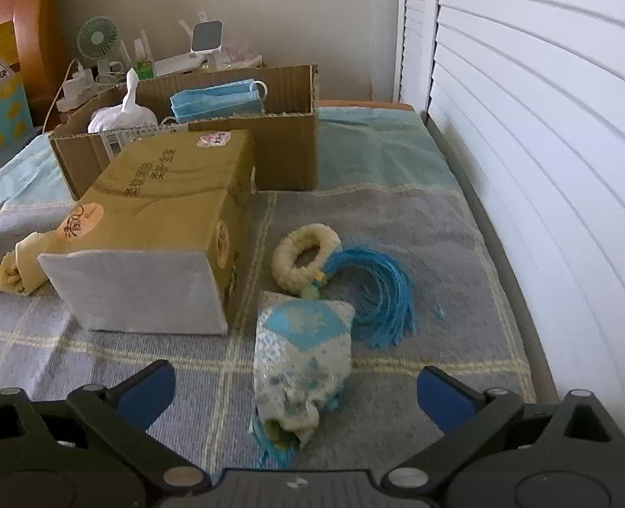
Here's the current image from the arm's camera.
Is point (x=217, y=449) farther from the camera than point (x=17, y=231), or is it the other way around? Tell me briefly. Point (x=17, y=231) is farther.
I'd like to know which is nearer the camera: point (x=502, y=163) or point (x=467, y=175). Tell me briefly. Point (x=502, y=163) is the nearer one.
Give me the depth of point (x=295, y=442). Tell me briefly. Point (x=295, y=442) sits about 13.9 cm away.
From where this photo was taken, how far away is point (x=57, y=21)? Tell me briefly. That's 68.3 cm.
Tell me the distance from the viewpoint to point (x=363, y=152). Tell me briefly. About 33.5 cm.
